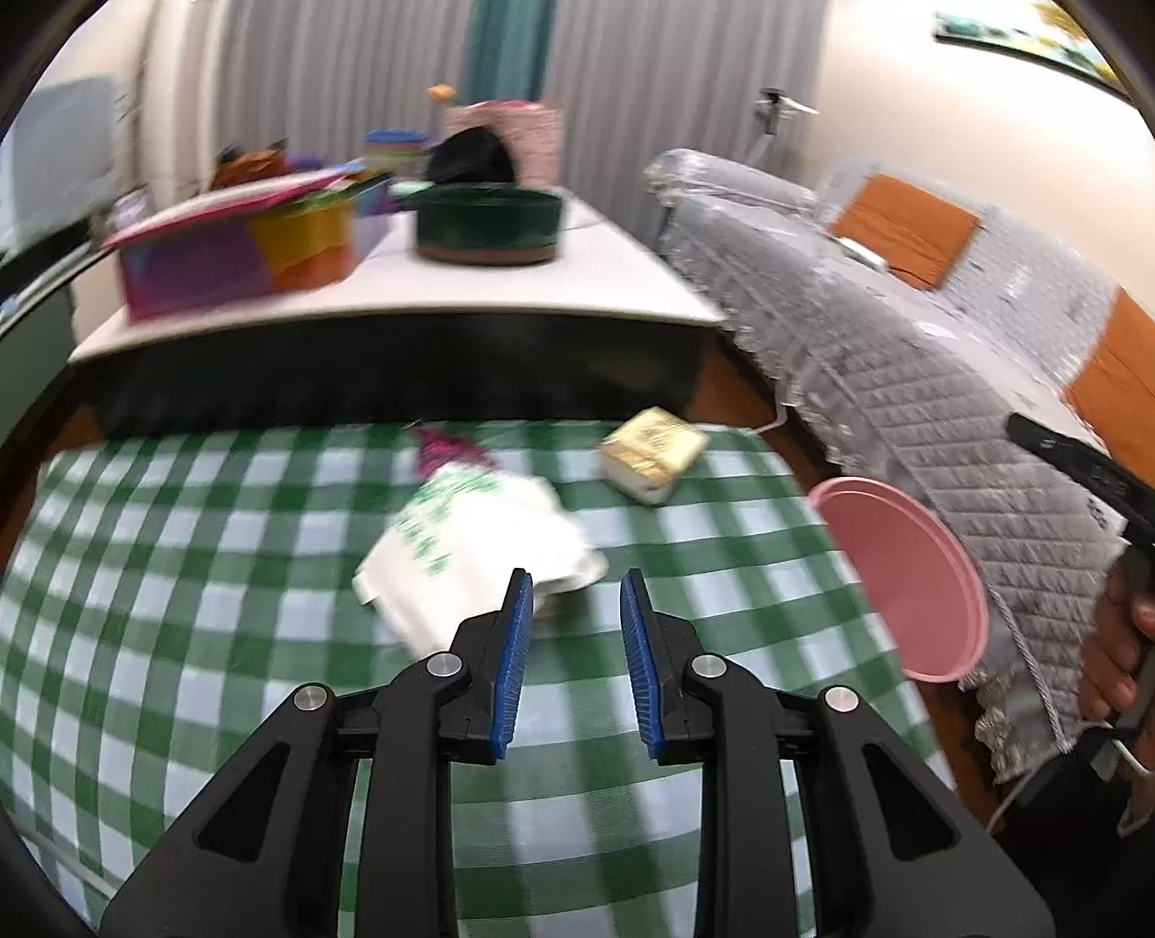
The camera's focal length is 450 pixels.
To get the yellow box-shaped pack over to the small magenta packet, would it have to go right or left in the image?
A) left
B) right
A
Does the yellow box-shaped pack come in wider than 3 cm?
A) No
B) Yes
B
